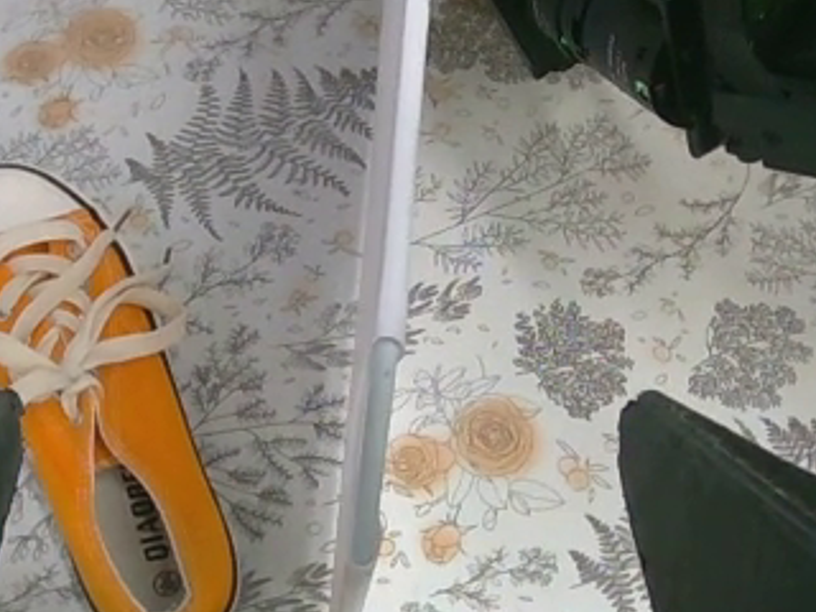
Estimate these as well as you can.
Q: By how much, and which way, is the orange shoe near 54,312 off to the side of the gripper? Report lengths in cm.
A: 11.9 centimetres to the left
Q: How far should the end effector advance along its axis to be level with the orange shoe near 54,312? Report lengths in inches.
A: 7.3 inches
